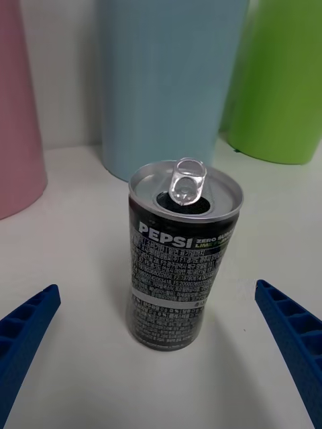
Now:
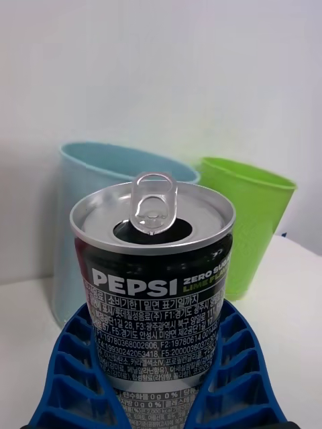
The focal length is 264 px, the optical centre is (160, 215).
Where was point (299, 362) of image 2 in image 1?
out of view
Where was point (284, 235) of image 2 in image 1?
out of view
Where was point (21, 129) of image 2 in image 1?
out of view
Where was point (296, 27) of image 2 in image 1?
out of view
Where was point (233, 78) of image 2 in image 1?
out of view
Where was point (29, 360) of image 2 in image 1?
[87, 195]
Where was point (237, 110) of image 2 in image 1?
out of view
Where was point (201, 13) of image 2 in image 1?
out of view
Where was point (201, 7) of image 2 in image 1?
out of view
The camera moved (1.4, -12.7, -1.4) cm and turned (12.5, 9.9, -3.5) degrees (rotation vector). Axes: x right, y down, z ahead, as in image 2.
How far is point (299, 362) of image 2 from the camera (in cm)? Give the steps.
Same point in image 1: out of view, so can't triangulate
Depth ≈ 37.2 cm
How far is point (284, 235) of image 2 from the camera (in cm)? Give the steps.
Same point in image 1: out of view, so can't triangulate
Depth ≈ 84.9 cm
